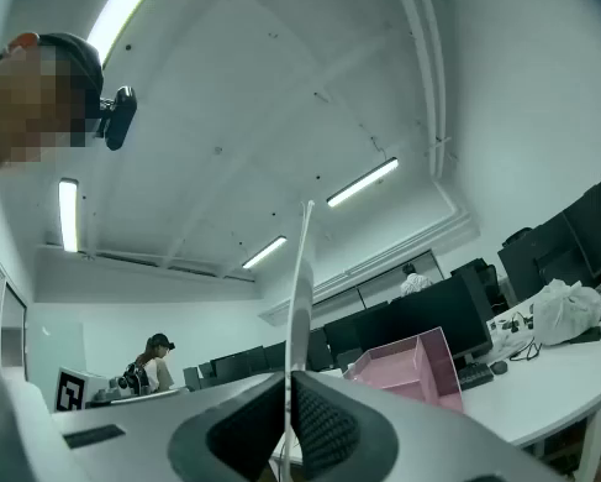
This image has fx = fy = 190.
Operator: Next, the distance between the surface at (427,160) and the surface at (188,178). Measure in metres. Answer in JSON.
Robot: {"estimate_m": 4.13}
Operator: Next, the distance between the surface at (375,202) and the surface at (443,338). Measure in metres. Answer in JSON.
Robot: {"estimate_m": 3.66}
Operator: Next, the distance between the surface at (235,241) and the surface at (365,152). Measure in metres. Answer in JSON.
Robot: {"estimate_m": 2.89}
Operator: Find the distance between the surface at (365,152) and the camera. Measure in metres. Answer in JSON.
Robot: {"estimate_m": 2.87}
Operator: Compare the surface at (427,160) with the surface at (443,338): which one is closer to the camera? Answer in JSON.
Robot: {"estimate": "surface at (443,338)"}
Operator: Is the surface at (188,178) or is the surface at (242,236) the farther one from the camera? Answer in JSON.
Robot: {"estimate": "surface at (242,236)"}
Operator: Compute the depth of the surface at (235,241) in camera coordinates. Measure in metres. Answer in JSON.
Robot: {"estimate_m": 3.69}
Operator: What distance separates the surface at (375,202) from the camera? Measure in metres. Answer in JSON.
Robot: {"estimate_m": 3.80}
